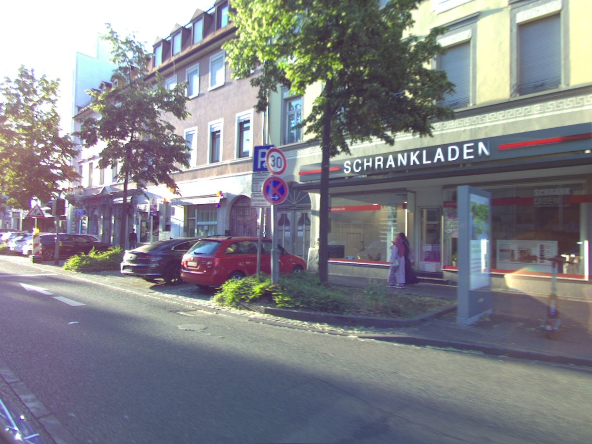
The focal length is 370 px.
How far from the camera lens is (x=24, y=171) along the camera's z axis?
76.8 ft

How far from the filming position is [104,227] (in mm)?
29975

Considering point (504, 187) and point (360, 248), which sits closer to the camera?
point (504, 187)

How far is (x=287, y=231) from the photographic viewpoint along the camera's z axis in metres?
16.7

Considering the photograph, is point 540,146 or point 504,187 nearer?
point 540,146

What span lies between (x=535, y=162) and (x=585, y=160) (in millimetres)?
955

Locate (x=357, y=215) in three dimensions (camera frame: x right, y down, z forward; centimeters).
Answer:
(263, -27, 1581)

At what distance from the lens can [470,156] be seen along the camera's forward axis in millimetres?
10019

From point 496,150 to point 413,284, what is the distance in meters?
4.24

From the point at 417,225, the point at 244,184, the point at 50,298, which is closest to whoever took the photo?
the point at 50,298

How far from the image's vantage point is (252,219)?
18212 mm

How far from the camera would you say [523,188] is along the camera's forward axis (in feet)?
42.7

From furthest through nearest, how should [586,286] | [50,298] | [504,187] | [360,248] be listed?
[360,248] > [504,187] > [586,286] > [50,298]

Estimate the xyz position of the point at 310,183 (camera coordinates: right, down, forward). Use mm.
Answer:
(548, -1353, 13371)

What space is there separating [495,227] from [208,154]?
577 inches

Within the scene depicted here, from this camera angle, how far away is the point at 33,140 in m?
23.9

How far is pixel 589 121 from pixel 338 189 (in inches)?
293

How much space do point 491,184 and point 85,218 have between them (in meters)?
32.9

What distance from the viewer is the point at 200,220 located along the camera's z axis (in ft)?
69.0

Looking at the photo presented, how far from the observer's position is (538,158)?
1044 cm

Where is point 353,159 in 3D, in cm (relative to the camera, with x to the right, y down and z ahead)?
(194, -205, 1252)

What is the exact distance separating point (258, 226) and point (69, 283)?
8.21 m

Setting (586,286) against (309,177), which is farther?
(309,177)
